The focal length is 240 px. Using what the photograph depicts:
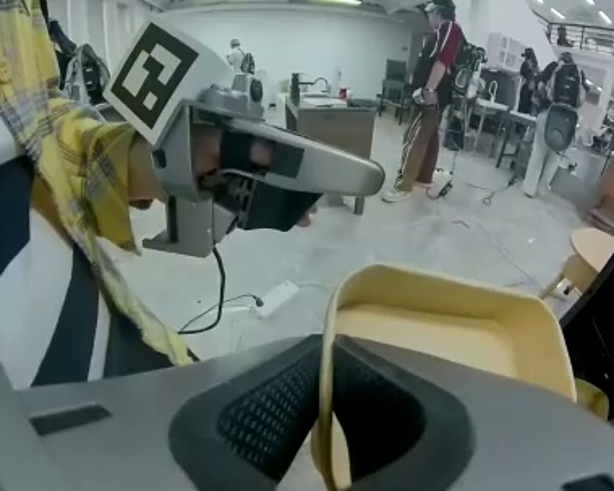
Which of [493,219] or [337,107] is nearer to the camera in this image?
[337,107]

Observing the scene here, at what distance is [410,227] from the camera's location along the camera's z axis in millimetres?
1645

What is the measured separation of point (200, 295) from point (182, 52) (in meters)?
1.248

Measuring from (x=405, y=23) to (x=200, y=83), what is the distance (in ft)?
23.022

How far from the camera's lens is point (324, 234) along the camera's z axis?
5.224 ft

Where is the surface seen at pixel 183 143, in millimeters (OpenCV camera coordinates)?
(-69, -55, 122)

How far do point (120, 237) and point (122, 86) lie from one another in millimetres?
107

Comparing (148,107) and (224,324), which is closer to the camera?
(148,107)

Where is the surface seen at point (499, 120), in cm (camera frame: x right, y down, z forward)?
(279.2, -177.9, 266.8)

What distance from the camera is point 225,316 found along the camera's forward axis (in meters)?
1.111

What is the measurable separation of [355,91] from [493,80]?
3.422 metres

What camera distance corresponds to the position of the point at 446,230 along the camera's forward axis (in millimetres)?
1602

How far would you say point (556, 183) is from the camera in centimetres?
224.5

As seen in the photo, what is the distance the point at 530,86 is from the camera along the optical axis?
8.602 feet

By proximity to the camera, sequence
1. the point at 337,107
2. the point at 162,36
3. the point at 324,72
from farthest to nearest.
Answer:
the point at 324,72 → the point at 337,107 → the point at 162,36

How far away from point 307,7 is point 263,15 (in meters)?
0.991

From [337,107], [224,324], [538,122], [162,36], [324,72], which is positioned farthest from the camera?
[324,72]

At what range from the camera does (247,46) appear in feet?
14.493

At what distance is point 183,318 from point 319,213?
1126 mm

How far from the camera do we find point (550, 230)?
5.121ft

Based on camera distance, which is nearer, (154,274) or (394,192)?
(154,274)

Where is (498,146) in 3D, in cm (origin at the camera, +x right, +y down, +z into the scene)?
(282.0, -142.4, 282.8)

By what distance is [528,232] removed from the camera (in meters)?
1.558
